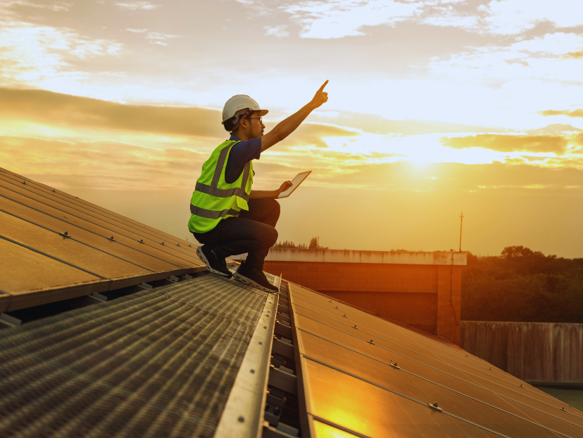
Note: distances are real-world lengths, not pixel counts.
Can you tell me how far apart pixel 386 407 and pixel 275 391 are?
1.63 ft

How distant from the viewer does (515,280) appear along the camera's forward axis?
150ft

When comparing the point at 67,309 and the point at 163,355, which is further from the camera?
the point at 67,309

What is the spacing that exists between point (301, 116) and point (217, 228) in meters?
1.31

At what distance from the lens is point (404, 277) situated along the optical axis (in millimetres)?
14473

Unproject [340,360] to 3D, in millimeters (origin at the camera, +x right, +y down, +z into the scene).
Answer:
(268, 769, 2730)

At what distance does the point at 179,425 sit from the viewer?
125cm

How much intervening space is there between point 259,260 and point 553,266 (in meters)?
61.7

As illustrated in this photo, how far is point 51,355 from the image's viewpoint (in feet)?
4.82

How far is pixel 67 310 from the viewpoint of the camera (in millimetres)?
2228

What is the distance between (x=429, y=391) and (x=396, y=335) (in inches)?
119

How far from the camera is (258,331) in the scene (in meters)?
2.73

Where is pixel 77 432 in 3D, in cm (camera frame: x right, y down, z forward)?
(-46, 46, 109)

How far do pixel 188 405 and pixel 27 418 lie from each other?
43 cm

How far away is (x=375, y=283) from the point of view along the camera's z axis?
14402 millimetres

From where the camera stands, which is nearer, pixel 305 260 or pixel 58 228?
pixel 58 228

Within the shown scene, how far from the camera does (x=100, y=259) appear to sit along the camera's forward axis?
3.08 m

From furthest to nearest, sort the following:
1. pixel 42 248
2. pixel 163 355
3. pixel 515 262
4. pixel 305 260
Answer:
pixel 515 262 → pixel 305 260 → pixel 42 248 → pixel 163 355

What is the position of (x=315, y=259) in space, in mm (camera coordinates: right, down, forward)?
(710, 1169, 14530)

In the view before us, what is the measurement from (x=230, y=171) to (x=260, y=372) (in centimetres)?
246

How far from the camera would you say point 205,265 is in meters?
5.16

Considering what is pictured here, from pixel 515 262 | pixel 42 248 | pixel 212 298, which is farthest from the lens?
pixel 515 262

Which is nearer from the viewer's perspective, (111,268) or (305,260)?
(111,268)
